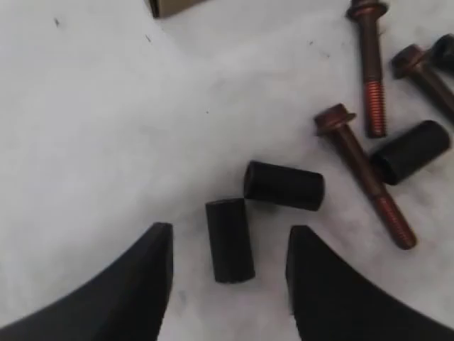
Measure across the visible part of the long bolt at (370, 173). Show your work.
Real span ≈ 7.3 cm
Edge pixels: (326, 110), (416, 239)
Span in pixels = √((416 - 326)² + (239 - 110)²) = 157 px
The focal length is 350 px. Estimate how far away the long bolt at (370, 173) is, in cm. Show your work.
Distance = focal length · real span / span in pixels = 350 · 7.3 / 157 = 16.3 cm
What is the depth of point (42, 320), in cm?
6.3
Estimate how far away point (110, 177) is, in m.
0.16
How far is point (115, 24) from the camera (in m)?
0.17
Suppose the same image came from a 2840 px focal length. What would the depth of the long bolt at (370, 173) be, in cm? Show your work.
Distance = focal length · real span / span in pixels = 2840 · 7.3 / 157 = 132.1 cm
